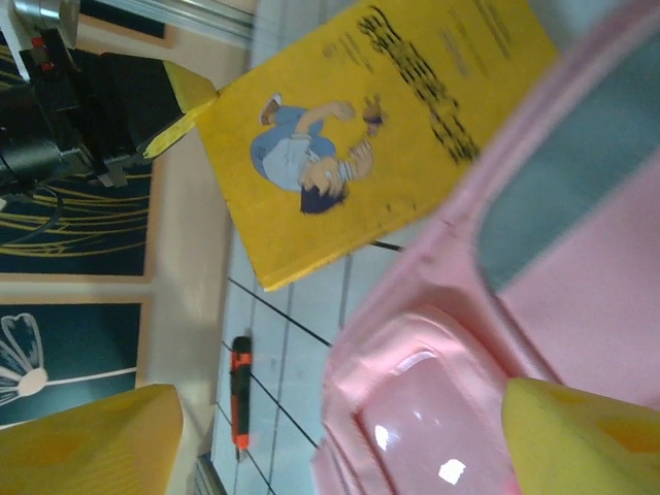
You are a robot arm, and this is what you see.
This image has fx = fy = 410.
TCP approach offset of the bag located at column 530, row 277 ... 5.9 cm
TCP approach offset of the yellow book located at column 337, row 143 ... 18.4 cm
the bag horizontal offset from tool tip ... right 7.0 cm
